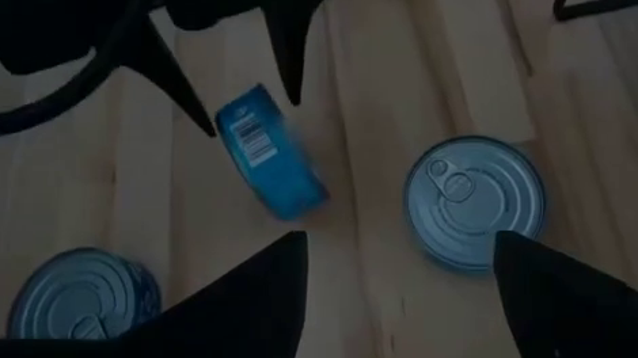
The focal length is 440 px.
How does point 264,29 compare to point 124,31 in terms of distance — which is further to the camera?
point 264,29

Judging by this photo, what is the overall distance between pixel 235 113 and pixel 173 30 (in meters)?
0.20

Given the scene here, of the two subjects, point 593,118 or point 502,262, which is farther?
point 593,118

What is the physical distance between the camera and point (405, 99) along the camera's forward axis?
1.082 feet

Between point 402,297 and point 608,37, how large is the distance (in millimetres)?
251

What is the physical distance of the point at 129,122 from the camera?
1.230 ft

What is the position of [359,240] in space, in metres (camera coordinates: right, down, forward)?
(0.028, 0.042, 0.300)

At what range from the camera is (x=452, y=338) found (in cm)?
26.6

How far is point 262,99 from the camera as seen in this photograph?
25.4 centimetres

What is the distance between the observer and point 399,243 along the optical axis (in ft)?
0.96

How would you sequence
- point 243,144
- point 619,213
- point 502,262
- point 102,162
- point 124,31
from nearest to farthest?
point 502,262, point 124,31, point 243,144, point 619,213, point 102,162

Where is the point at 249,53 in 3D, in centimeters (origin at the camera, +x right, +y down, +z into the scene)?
(-5.8, -10.6, 37.6)

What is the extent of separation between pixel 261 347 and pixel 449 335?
8.92 inches

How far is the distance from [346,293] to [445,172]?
0.334 ft

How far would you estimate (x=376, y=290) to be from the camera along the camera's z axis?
0.938 ft

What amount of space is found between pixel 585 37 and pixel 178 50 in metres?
0.34

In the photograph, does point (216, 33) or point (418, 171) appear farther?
point (216, 33)

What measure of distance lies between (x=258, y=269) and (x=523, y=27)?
0.33 metres

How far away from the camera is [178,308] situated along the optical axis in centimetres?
6.9

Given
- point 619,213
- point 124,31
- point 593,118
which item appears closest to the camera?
point 124,31

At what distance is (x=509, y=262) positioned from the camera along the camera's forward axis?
92 mm

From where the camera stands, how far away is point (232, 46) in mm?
382

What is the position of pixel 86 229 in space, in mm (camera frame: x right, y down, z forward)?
(-174, 38, 347)
